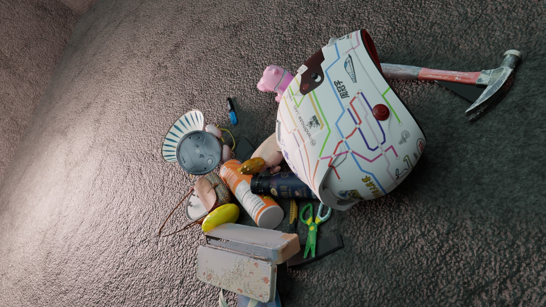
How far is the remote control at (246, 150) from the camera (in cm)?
100.0
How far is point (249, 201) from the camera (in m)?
0.868
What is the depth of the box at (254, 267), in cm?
77.6
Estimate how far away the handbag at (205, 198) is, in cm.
91.9
